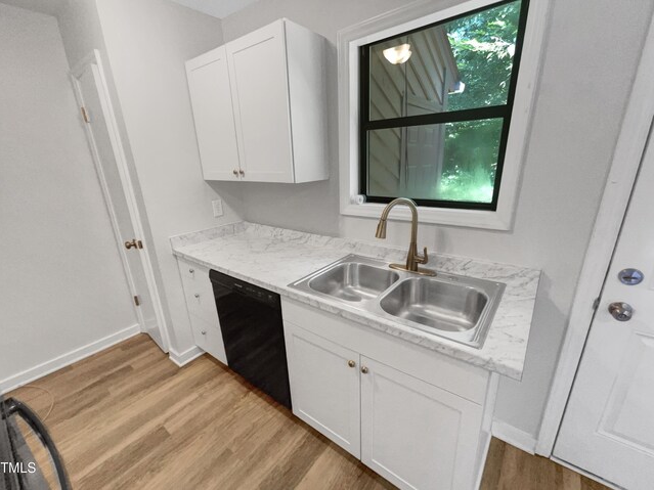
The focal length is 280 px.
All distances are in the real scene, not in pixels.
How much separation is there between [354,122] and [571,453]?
1951mm

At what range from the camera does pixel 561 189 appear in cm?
110

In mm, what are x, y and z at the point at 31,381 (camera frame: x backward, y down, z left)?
(-2004, 968, 2103)

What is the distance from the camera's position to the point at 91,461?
144cm

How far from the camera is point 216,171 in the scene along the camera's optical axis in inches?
74.9

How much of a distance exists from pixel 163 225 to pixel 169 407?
1143 mm

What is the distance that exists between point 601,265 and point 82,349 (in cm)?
325

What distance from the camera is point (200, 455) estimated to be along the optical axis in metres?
1.45

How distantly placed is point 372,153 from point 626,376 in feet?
5.01

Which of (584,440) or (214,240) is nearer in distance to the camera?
(584,440)

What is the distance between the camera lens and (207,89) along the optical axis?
1.74m

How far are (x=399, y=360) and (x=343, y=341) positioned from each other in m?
0.25

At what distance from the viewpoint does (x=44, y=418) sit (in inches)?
66.6

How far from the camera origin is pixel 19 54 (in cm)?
171

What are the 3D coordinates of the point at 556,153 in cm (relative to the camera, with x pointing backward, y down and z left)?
(-108, -35, -87)

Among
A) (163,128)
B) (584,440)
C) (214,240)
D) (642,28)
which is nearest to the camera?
(642,28)

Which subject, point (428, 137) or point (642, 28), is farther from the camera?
point (428, 137)

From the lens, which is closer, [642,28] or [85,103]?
[642,28]

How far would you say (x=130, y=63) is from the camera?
160cm

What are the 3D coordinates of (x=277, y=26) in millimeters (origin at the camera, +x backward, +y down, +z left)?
(-1323, -1024, 231)

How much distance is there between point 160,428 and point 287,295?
1.16 metres

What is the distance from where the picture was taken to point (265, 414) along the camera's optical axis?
1.67 m

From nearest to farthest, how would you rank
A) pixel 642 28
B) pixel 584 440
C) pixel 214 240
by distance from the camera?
pixel 642 28, pixel 584 440, pixel 214 240
